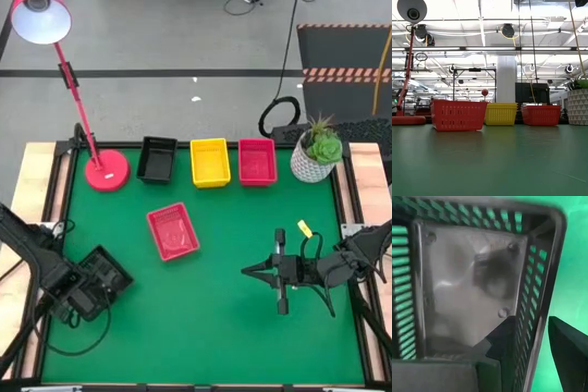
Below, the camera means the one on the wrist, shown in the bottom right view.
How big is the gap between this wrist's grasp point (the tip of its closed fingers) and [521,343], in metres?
0.022

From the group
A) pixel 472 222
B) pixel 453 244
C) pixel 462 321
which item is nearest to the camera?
pixel 472 222

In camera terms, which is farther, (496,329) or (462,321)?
(462,321)

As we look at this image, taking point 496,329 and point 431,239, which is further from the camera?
point 431,239

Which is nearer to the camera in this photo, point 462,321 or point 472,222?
point 472,222

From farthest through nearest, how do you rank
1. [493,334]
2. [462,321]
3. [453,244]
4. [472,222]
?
[462,321] → [453,244] → [472,222] → [493,334]

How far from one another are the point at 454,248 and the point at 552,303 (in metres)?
0.088

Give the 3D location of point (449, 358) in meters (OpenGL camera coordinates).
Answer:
(-0.037, -0.061, -0.173)

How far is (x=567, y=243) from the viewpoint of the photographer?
0.384 ft

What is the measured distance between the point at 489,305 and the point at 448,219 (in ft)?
0.239

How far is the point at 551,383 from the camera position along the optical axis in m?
0.152

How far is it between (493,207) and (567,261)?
0.067 meters

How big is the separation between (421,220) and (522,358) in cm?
12.5

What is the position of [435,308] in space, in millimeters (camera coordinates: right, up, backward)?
(-48, -13, -165)

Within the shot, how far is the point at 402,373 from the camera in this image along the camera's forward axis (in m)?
0.039

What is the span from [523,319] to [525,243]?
0.057 m

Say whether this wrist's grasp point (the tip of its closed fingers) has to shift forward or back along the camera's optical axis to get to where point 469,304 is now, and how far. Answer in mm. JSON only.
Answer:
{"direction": "forward", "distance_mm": 51}

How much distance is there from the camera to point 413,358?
0.170 m

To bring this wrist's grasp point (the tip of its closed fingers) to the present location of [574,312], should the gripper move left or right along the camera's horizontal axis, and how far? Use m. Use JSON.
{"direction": "right", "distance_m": 0.040}

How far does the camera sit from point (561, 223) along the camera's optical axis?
7.8 centimetres

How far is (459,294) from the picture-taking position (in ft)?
0.512

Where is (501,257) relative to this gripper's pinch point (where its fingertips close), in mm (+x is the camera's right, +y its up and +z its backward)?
(-17, 49, -32)

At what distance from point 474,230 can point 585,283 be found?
92 millimetres

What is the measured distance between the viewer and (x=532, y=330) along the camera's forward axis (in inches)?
4.04

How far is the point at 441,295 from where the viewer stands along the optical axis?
159 mm

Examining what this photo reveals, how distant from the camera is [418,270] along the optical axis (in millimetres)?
155

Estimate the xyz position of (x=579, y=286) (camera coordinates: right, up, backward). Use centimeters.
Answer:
(6.7, 0.6, -12.4)
